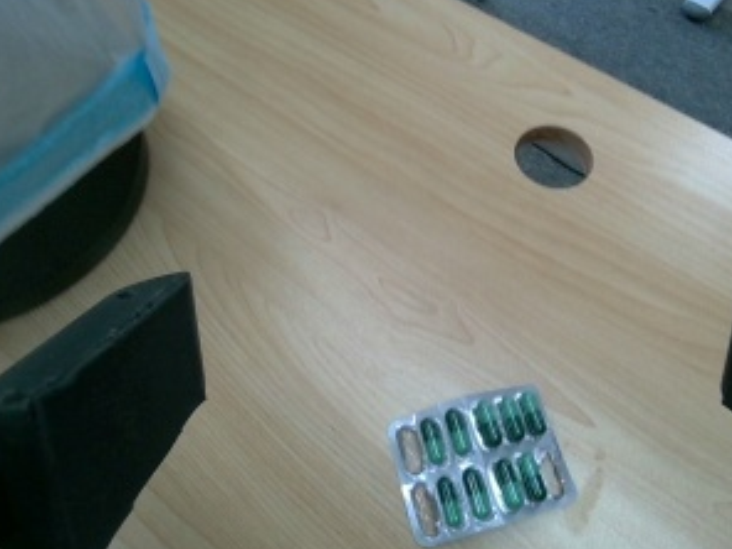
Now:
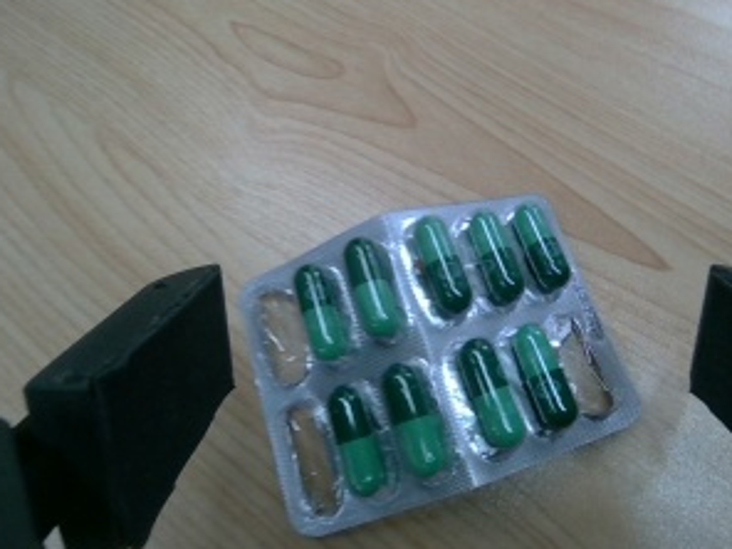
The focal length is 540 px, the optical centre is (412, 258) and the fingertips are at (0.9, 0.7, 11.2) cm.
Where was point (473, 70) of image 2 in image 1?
[502, 313]
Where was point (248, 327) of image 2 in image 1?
[395, 445]
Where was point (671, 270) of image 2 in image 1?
[595, 427]
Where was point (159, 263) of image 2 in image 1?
[348, 409]
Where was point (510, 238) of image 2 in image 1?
[519, 409]
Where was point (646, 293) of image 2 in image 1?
[582, 438]
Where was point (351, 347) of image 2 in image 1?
[447, 459]
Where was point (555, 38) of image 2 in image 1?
[543, 297]
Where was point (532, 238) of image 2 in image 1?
[529, 410]
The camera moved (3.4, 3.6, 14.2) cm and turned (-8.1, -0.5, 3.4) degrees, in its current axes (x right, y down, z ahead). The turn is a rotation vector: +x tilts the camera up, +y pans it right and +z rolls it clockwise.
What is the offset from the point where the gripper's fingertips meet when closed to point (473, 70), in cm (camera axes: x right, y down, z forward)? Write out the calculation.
In image 1: (502, 313)
Lens distortion: small
Without the rotation = (502, 313) rotated by (8.1, 0.5, -3.4) degrees = (507, 231)
Parallax in y = 231 - 70 = 161 px
Pixels from centre = 231 - 258 = -27 px
Depth = (focal length * move down - pixels from centre * move ahead) / parallax = (540 * 3.6 - (-27) * 14.2) / 161 = (1944 - (-383.4)) / 161 = 2327.4 / 161 = 14.5 cm
Right of the camera = (x - centre x) * depth / focal length = (473 - 412) * 14.5 / 540 = 1.6 cm
Down from the camera = (y - centre y) * depth / focal length = (70 - 258) * 14.5 / 540 = -5.0 cm
Offset = (right, down, depth) - fingertips = (1.6, -5.0, 14.5) - (0.9, 0.7, 11.2) = (0.7, -5.7, 3.3) cm
If I closed now, would that point be between the fingertips? no
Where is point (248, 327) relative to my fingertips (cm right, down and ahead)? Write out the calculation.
In image 1: (395, 445)
Lens distortion: small
Without the rotation = (395, 445) rotated by (8.1, 0.5, -3.4) degrees = (409, 363)
Parallax in x = 409 - 248 = 161 px
Pixels from centre = 409 - 412 = -3 px
Depth = (focal length * move right - pixels from centre * move ahead) / parallax = (540 * 3.4 - (-3) * 14.2) / 161 = (1836 - (-42.6)) / 161 = 1878.6 / 161 = 11.7 cm
Right of the camera = (x - centre x) * depth / focal length = (248 - 412) * 11.7 / 540 = -3.6 cm
Down from the camera = (y - centre y) * depth / focal length = (327 - 258) * 11.7 / 540 = 1.5 cm
Offset = (right, down, depth) - fingertips = (-3.6, 1.5, 11.7) - (0.9, 0.7, 11.2) = (-4.5, 0.8, 0.5) cm
If I closed now, would that point be between the fingertips? maybe
